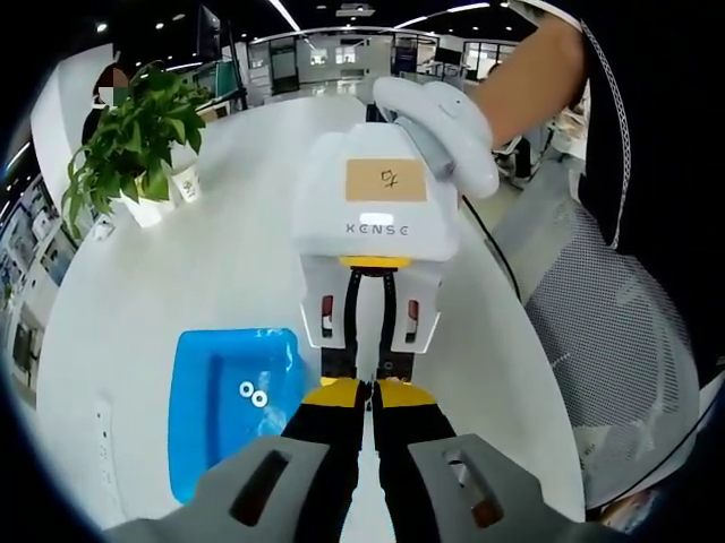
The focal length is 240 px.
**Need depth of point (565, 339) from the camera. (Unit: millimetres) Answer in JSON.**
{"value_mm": 210}

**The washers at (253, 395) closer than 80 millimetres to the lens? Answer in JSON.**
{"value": false}

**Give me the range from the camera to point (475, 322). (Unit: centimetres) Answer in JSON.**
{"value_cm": 24.2}

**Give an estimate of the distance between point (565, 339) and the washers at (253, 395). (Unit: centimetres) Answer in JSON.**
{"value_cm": 35.6}

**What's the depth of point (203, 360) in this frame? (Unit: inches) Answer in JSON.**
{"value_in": 7.6}

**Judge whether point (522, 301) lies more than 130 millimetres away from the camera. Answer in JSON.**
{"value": true}

